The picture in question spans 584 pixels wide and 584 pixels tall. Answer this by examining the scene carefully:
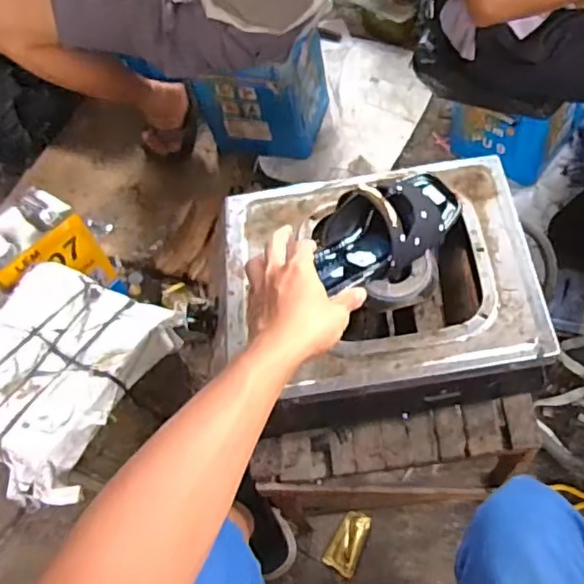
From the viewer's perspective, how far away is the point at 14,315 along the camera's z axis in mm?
968

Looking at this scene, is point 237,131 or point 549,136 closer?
point 549,136

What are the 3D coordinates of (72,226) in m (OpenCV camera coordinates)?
(-0.368, -0.109, 1.141)

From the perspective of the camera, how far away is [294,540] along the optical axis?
926 mm

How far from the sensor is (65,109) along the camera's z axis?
1564 mm

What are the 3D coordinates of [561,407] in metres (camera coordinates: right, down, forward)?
(0.493, 0.212, 0.963)

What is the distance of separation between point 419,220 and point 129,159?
108.2 cm

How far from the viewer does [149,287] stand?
1282 millimetres

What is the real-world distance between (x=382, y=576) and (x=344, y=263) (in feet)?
1.90

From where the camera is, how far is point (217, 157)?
1.48m

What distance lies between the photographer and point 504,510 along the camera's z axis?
1.559ft

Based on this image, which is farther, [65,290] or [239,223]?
[65,290]

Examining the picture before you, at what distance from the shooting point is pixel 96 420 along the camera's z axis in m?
0.84

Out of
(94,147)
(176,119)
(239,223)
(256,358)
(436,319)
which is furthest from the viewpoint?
(94,147)

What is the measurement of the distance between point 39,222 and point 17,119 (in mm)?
540

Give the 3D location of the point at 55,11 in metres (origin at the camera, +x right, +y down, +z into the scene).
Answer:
(-0.355, -0.439, 1.057)

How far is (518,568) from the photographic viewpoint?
439 millimetres

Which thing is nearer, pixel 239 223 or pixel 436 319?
pixel 436 319

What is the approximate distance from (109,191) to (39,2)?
0.47 meters

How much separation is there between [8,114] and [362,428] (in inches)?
48.60

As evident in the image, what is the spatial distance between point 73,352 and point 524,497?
665mm

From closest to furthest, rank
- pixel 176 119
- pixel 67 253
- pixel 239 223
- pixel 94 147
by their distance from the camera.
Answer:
pixel 239 223 → pixel 67 253 → pixel 176 119 → pixel 94 147

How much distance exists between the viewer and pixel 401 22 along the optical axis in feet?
5.02
